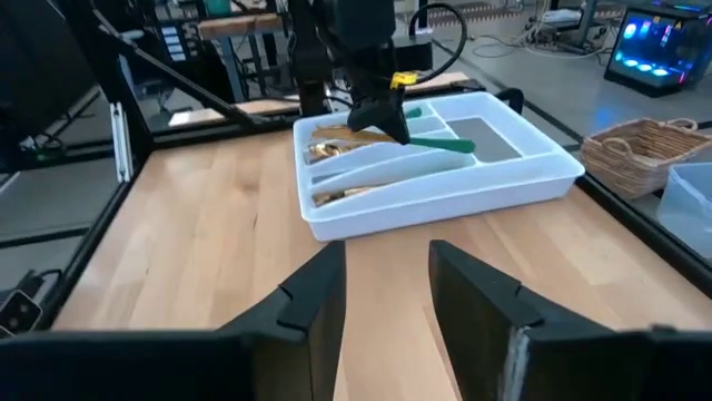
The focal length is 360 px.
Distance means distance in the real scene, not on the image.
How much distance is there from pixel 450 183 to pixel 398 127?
114 millimetres

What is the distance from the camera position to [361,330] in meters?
0.380

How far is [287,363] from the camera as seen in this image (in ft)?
0.154

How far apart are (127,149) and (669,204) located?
2.080 metres

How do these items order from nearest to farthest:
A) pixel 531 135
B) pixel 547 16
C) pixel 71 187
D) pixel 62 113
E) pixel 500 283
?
pixel 500 283, pixel 531 135, pixel 71 187, pixel 62 113, pixel 547 16

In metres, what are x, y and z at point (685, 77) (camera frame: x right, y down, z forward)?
(2.416, -0.887, 2.632)

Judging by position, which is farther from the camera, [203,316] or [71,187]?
[71,187]

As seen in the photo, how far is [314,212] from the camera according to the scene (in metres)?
0.487

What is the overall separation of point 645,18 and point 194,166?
3.410 meters

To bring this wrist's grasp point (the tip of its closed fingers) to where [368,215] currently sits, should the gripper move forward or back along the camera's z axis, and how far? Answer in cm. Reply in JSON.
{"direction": "forward", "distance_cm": 35.4}

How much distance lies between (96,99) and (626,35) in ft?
15.105

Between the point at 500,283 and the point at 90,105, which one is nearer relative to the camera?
the point at 500,283

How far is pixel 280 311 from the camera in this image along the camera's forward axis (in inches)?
2.53

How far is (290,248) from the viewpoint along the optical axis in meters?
0.486

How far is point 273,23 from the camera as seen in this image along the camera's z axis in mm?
1847

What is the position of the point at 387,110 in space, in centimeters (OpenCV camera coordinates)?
(3.5, -9.5, 39.2)

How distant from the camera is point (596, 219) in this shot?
0.478 m

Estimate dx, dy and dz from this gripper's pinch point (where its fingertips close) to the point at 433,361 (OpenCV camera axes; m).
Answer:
(0.064, 0.137, 0.237)

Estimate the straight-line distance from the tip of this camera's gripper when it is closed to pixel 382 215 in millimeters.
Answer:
360

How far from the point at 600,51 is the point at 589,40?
9.64 inches

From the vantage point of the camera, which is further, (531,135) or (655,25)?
(655,25)

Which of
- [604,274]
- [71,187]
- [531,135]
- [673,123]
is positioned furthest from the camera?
[71,187]

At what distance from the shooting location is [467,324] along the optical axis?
79 millimetres

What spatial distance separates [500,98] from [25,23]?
11.768 feet

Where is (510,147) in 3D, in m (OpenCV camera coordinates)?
(0.267, -0.089, 0.625)

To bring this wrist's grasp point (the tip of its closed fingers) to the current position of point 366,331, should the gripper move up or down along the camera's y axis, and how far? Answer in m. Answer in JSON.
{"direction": "down", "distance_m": 0.120}

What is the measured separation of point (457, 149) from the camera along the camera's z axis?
0.543m
